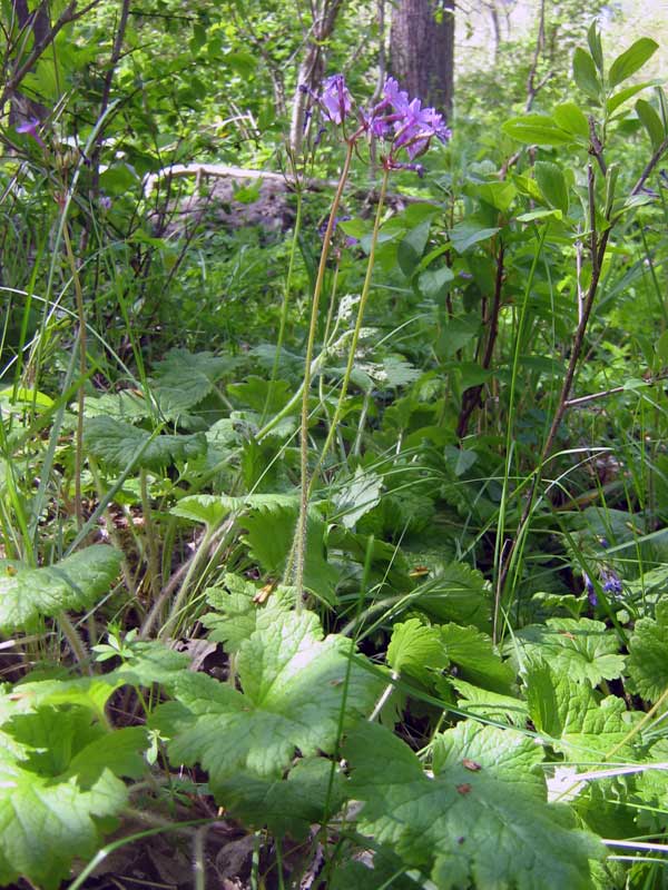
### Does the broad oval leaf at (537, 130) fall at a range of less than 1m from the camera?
Yes.

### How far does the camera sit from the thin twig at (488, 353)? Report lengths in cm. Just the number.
85.5

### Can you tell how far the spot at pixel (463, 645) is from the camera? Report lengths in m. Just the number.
0.649

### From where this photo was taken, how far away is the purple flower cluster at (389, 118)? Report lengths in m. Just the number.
0.624

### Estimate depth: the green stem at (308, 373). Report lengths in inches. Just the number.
24.1

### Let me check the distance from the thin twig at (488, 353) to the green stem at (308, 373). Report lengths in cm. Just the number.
26.9

